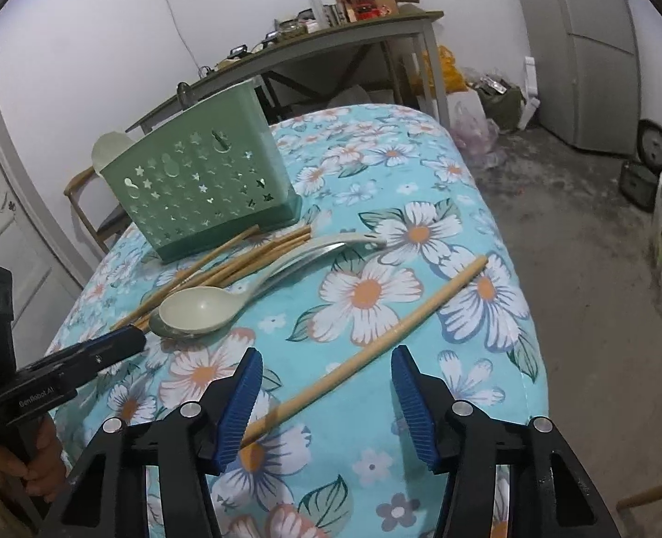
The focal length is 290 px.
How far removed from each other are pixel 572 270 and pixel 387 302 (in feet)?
2.892

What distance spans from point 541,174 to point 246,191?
4.627 feet

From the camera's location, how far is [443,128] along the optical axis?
0.407m

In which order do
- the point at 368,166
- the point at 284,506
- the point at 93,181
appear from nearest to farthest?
the point at 284,506
the point at 368,166
the point at 93,181

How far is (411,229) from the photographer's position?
0.202m

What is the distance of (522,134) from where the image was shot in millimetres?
1414

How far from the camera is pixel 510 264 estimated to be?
16.7 cm

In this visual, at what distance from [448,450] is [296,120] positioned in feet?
1.882

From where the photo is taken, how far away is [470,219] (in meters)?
0.196

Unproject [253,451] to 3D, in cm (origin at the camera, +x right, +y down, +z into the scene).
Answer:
(-3.9, 9.1, 11.9)

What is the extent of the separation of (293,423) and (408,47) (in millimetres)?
2009

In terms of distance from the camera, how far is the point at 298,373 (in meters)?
0.146

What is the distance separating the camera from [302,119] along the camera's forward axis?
0.507m

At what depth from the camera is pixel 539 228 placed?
82.3cm

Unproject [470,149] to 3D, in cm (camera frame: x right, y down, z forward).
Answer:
(71.1, -62.1, 124.8)

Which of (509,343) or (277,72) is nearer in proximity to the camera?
(509,343)

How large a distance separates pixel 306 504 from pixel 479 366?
10.5 cm

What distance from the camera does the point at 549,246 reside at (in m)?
0.753

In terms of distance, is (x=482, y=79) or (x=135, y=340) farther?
(x=482, y=79)

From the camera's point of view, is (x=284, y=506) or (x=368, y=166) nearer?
(x=284, y=506)

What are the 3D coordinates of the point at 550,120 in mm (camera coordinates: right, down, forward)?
(1458, -1020, 1289)

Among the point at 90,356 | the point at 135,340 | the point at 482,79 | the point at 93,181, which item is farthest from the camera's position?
the point at 482,79

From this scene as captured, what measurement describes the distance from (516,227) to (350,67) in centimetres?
128.9
